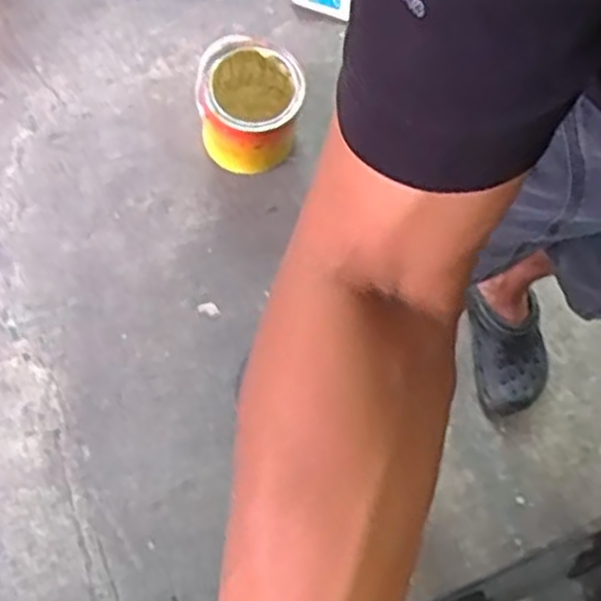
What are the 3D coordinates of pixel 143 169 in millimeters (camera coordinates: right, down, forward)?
(-264, -220, 1328)

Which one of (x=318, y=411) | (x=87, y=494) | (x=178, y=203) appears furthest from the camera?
(x=178, y=203)

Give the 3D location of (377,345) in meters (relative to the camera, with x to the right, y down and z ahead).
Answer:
(0.028, 0.016, 0.299)

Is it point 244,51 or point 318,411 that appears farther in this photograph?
point 244,51

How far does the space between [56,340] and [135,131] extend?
0.389m

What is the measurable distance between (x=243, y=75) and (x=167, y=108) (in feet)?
0.491

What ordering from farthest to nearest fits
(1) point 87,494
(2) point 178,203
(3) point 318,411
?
(2) point 178,203 → (1) point 87,494 → (3) point 318,411

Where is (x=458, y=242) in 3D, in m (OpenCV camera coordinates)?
(0.054, -0.020, 0.282)

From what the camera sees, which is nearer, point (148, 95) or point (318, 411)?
point (318, 411)

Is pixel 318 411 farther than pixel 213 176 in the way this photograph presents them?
No

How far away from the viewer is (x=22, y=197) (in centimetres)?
128.0

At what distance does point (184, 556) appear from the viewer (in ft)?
3.854

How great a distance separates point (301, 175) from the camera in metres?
1.373

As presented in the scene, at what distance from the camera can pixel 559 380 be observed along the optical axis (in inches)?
52.01

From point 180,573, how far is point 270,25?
3.112 feet

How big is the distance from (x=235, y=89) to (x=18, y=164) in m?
0.384

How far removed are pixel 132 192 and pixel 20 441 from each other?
434mm

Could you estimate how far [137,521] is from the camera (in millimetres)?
1191

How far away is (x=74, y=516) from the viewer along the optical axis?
1177mm

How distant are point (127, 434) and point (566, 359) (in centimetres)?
70.6

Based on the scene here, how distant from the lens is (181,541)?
118.4cm

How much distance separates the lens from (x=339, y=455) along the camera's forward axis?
291 millimetres

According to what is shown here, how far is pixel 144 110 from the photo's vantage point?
1368 mm
